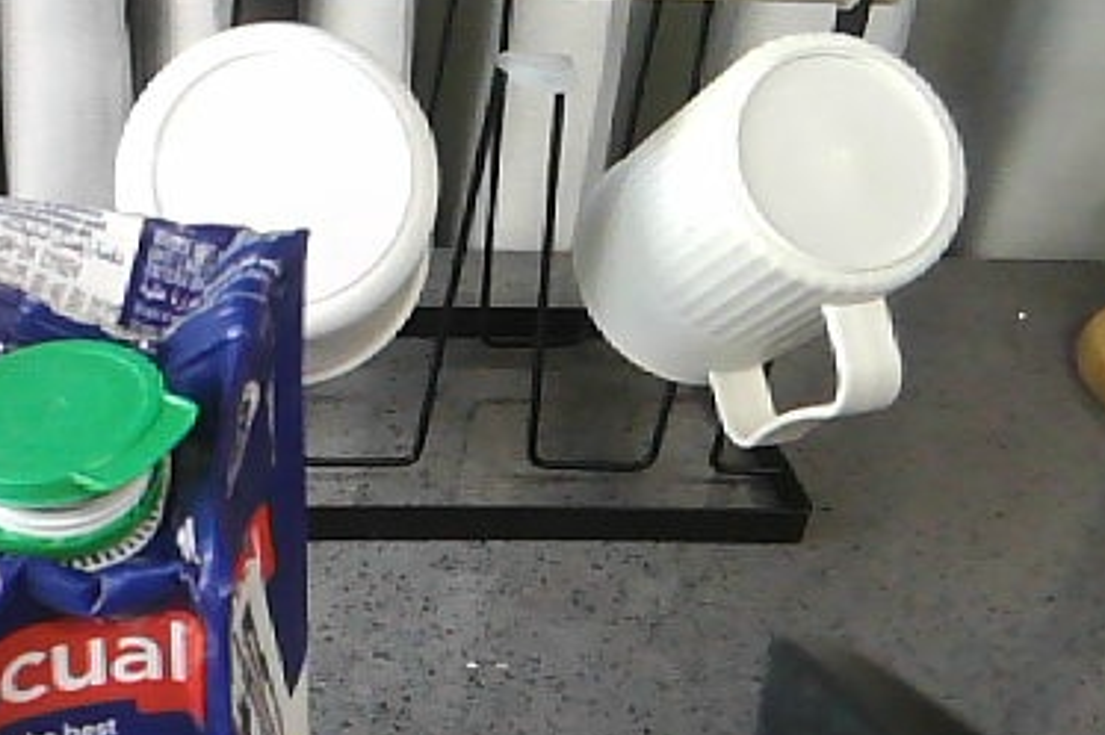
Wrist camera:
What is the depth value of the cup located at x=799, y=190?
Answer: Roughly 0.384 m.
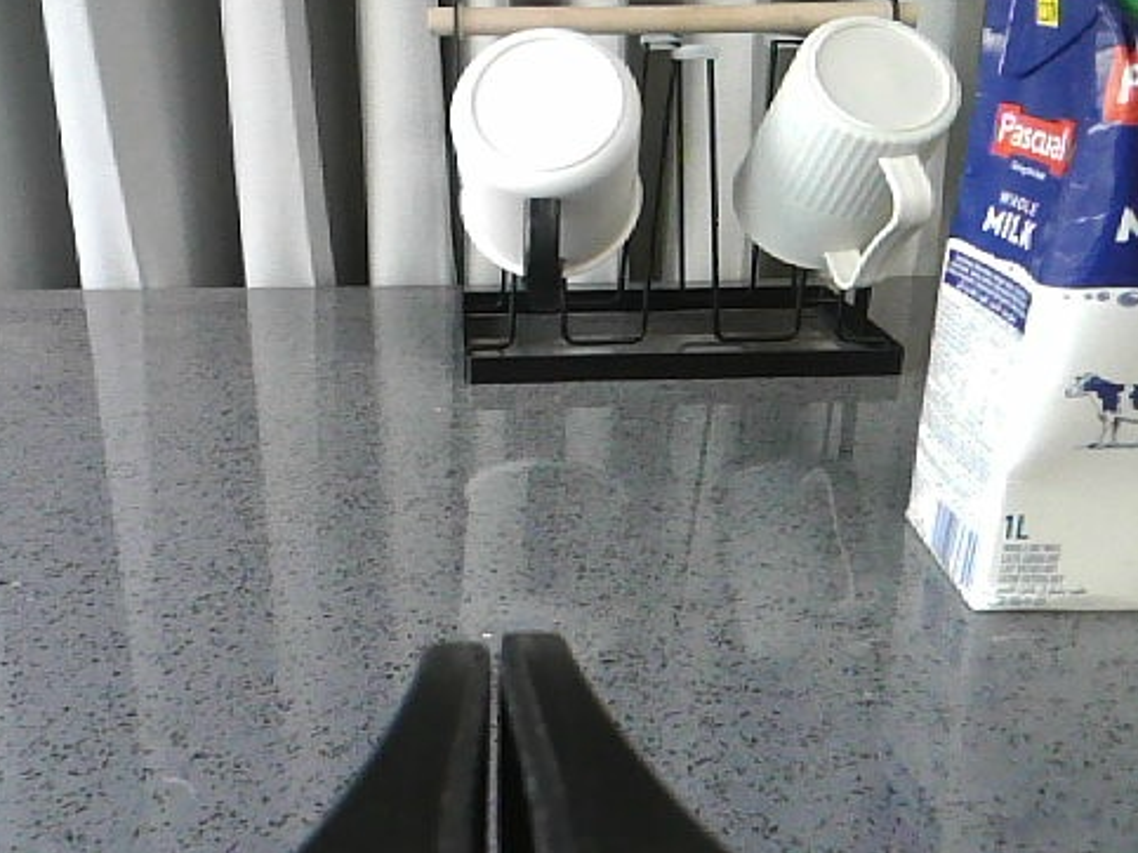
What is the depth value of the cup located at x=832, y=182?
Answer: Roughly 0.532 m.
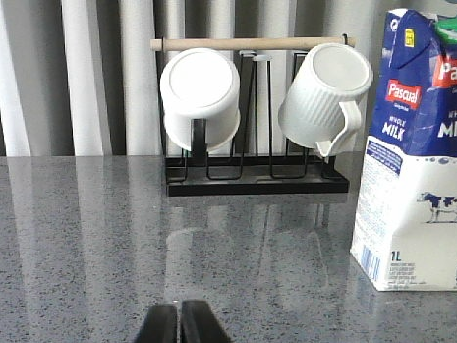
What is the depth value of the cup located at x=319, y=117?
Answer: Roughly 0.537 m.
